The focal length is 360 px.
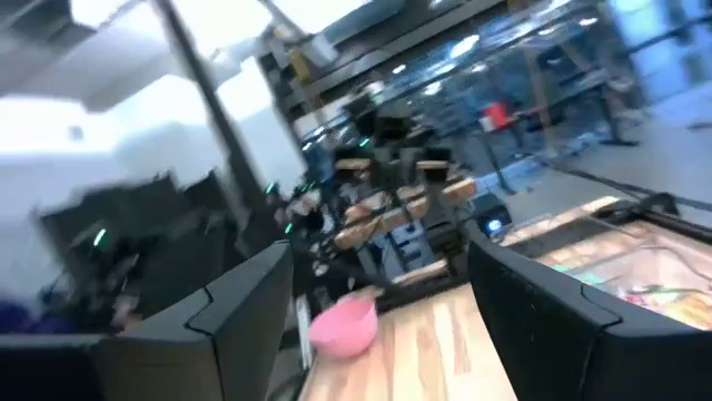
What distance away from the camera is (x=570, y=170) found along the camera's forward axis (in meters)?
4.066

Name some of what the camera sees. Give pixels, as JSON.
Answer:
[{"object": "pink bowl", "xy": [342, 326]}]

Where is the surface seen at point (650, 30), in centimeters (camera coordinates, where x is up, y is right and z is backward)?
(198.2, 351.3, -425.8)

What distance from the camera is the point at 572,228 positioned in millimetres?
765

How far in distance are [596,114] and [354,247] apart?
4.142m

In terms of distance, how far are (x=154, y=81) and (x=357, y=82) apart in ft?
8.063

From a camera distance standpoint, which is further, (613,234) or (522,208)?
(522,208)

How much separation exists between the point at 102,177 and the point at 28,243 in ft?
4.557

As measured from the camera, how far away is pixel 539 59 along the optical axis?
4456 millimetres

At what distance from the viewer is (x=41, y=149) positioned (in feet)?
10.374

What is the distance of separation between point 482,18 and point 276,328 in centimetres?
520.1

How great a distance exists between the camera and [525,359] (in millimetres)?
84

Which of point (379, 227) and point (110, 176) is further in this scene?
point (110, 176)

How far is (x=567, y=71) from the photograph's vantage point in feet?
14.576

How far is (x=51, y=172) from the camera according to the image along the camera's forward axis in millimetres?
3162

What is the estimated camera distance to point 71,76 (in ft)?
10.972

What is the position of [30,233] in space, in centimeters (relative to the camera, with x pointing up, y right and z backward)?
(-23.8, -218.0, -241.7)

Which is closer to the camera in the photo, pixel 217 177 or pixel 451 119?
pixel 217 177
